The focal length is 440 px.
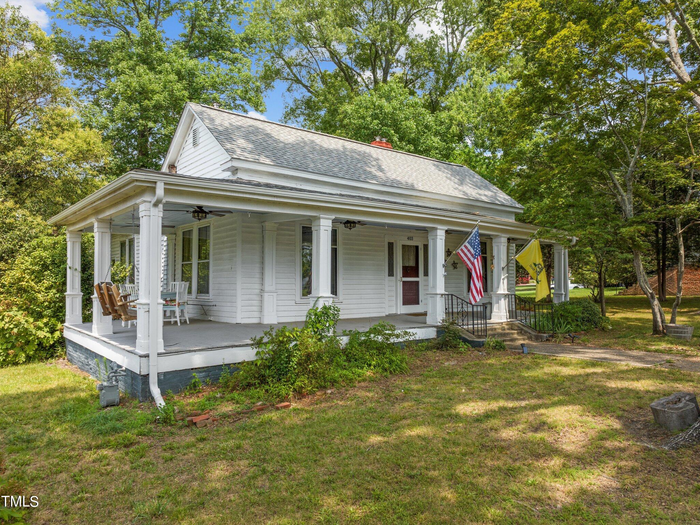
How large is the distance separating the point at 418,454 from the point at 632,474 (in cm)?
193

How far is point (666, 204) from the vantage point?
38.4ft

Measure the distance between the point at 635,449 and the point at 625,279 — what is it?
29200 millimetres

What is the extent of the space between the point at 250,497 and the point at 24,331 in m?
9.43

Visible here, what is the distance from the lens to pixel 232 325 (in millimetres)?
10029

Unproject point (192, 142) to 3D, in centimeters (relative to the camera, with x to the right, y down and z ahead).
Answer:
(-452, -344, 1254)

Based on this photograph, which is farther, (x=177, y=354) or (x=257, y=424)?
(x=177, y=354)

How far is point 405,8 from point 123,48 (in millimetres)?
19673

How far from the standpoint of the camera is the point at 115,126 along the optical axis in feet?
69.3

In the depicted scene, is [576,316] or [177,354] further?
[576,316]

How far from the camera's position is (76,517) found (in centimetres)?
345

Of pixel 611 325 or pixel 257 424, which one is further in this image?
pixel 611 325

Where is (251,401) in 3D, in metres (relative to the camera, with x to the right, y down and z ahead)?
(-1.43, 2.03, 6.39)

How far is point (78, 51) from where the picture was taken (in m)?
23.3

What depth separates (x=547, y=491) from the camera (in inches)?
146

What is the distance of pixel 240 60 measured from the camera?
24.0 metres

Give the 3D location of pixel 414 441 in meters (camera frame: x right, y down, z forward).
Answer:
(0.72, 1.98, 4.83)

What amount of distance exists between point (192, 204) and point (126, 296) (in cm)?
269

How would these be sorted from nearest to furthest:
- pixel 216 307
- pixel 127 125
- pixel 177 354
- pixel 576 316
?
pixel 177 354 < pixel 216 307 < pixel 576 316 < pixel 127 125

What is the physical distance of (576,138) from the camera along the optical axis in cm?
1343

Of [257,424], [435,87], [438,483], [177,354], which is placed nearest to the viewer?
[438,483]

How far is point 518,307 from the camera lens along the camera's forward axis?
15.8 metres

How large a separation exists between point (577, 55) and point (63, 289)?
15206 mm
